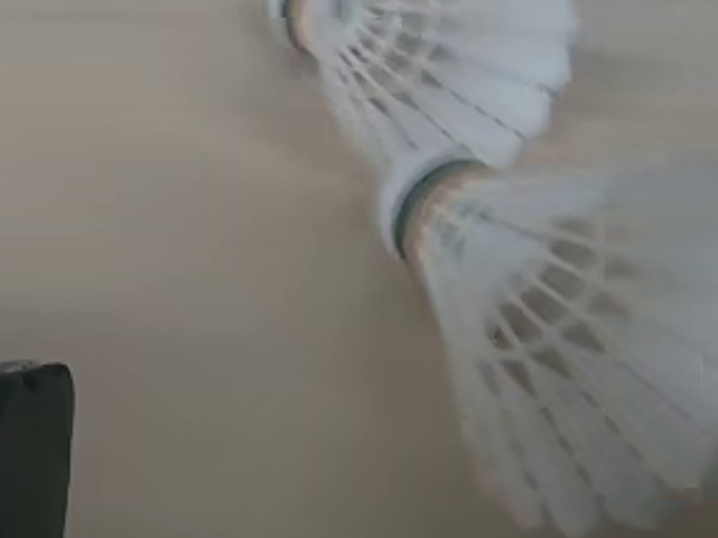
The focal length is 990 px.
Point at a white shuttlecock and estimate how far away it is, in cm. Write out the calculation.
Pixel: (438, 33)
Opposite edges: (326, 87), (569, 1)
Size in pixels = √((569 - 326)² + (87 - 1)²) = 258 px
True size ≈ 5.9 cm
Depth = focal length × true size / size in pixels = 990 × 5.9 / 258 = 22.6 cm
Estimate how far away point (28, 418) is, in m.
0.08
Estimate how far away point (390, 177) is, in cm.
18.5
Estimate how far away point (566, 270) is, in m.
0.14
